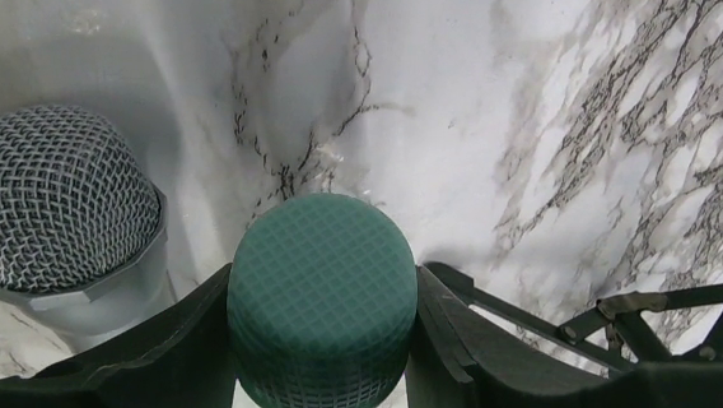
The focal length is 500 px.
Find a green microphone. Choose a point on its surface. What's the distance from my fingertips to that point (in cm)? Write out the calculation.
Where the fingertips would meet: pixel (328, 276), depth ≈ 14.9 cm
Green microphone: pixel (322, 290), depth ≈ 10.6 cm
Ahead = object depth - fingertip depth = 10.6 - 14.9 = -4.3 cm
Right of the fingertips ≈ 0.1 cm
Down from the fingertips ≈ -0.3 cm
Total distance = sqrt(ahead^2 + right^2 + down^2) = sqrt((-4.3)^2 + 0.1^2 + (-0.3)^2) = 4.3 cm
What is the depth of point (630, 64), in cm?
17.3
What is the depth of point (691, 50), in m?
0.175
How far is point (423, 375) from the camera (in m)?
0.102
